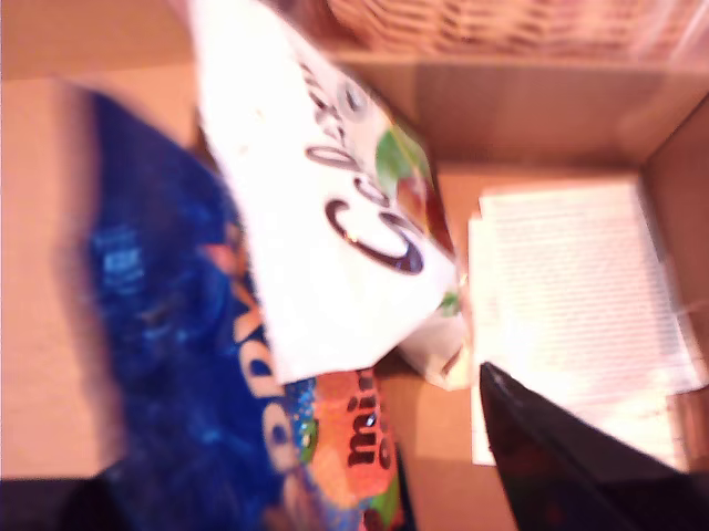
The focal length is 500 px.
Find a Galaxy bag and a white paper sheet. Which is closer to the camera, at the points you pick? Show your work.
Galaxy bag: pixel (334, 211), depth ≈ 13.6 cm
White paper sheet: pixel (576, 311), depth ≈ 22.3 cm
Depths: 13.6 < 22.3
Answer: Galaxy bag
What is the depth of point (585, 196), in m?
0.246
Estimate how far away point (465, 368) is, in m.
0.214
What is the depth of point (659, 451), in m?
0.203
